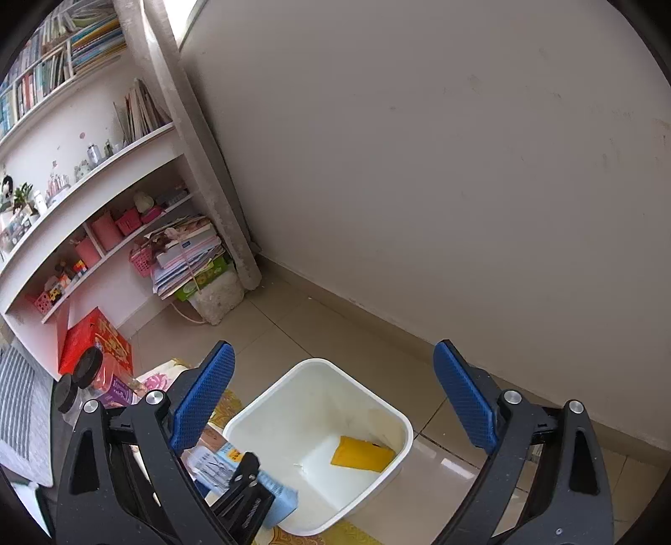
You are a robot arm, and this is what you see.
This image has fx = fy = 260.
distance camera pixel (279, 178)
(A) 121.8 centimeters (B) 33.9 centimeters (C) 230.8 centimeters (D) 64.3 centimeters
D
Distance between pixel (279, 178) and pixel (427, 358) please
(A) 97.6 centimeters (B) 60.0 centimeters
B
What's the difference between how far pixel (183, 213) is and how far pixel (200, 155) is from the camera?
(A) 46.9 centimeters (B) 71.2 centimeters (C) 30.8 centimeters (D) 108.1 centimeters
C
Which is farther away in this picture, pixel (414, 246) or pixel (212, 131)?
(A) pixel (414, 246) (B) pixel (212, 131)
B
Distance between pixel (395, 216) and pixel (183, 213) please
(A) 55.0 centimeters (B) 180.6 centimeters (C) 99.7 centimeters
C
